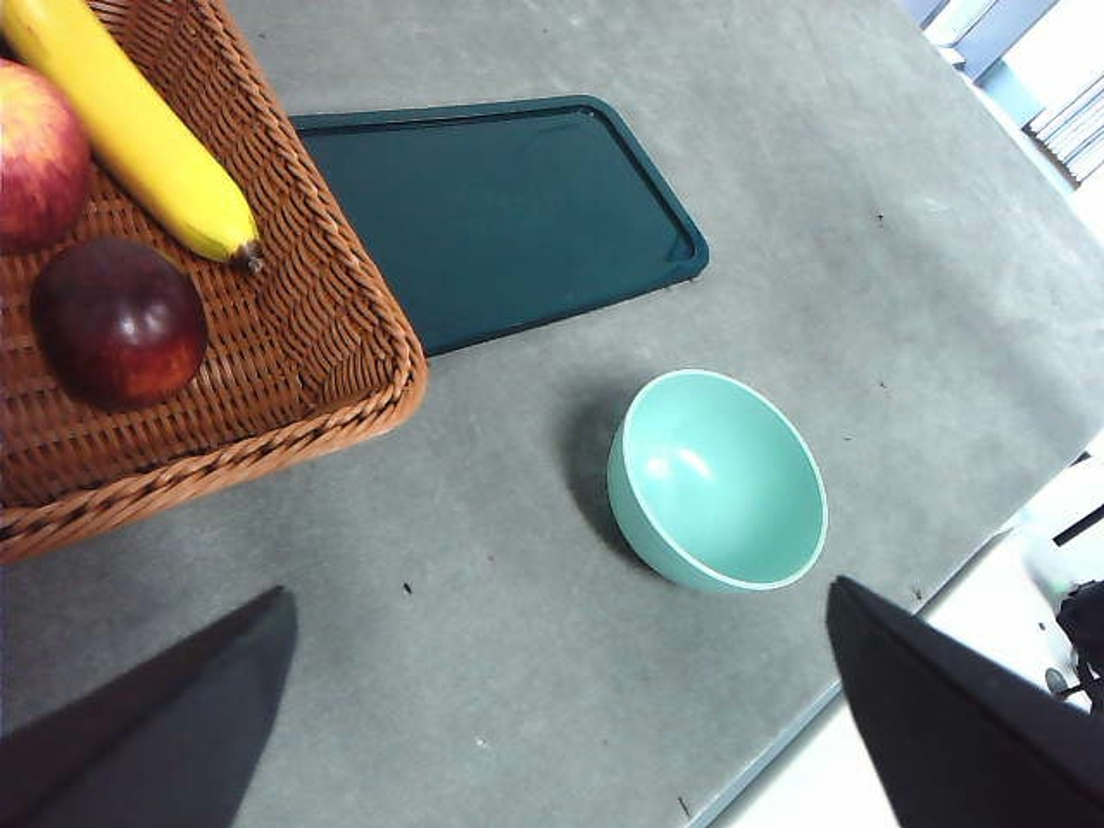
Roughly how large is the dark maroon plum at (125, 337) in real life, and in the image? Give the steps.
Physical span ≈ 6.5 cm
Opposite edges: (86, 240), (153, 406)
Span in pixels = √((153 - 86)² + (406 - 240)²) = 179 px
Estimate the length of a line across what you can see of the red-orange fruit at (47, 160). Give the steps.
Physical span ≈ 6.5 cm
Opposite edges: (47, 80), (47, 245)
Span in pixels = 245 - 80 = 165 px
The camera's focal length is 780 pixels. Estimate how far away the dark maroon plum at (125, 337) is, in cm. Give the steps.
Distance = focal length · physical span / span in pixels = 780 · 6.5 / 179 = 28.3 cm
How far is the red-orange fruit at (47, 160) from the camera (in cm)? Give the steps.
Distance = focal length · physical span / span in pixels = 780 · 6.5 / 165 = 30.7 cm
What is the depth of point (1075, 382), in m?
0.706
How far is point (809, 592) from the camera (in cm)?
45.5
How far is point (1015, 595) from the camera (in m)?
0.527
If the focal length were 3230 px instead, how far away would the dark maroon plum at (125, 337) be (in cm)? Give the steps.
Distance = focal length · physical span / span in pixels = 3230 · 6.5 / 179 = 117.3 cm
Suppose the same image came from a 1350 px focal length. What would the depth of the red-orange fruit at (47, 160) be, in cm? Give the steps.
Distance = focal length · physical span / span in pixels = 1350 · 6.5 / 165 = 53.2 cm
